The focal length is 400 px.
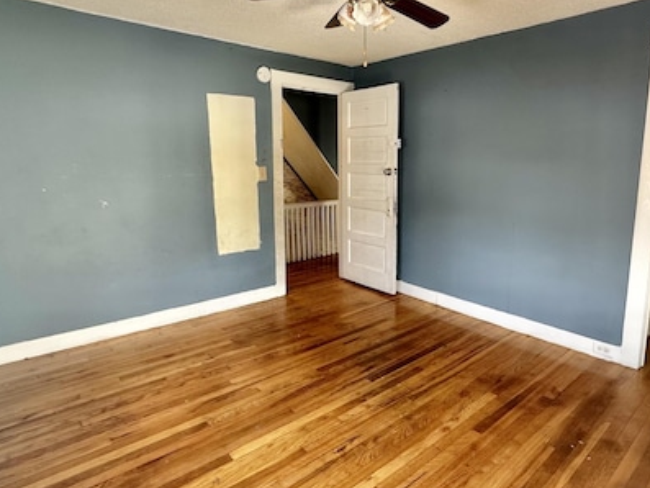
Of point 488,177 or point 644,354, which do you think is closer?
point 644,354

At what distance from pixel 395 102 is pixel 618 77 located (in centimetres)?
184

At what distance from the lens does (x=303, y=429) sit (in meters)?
2.17

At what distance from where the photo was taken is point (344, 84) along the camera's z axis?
14.1ft

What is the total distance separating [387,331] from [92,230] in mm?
2430

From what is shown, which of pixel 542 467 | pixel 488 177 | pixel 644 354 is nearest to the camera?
pixel 542 467

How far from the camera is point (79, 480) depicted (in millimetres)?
1916

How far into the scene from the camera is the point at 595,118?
2604 millimetres

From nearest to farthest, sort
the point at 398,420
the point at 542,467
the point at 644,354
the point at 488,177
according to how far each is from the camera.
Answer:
the point at 542,467 < the point at 398,420 < the point at 644,354 < the point at 488,177

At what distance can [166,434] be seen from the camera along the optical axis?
7.18 ft

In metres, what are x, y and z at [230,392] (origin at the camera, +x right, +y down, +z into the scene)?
(-0.56, 0.90, 2.55)

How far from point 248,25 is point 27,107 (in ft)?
5.34

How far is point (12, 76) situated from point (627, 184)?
164 inches

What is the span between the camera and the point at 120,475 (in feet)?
6.33

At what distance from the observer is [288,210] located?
5696mm

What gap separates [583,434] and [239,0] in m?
3.26

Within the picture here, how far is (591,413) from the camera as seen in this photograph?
2180 mm

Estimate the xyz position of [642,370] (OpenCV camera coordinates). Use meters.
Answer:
(2.18, 0.86, 2.58)

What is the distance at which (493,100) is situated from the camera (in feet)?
10.5

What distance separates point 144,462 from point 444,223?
9.64ft

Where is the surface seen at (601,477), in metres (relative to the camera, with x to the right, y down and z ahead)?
(1.26, 1.05, 1.75)

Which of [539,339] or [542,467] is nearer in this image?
[542,467]

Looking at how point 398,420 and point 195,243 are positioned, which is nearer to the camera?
point 398,420
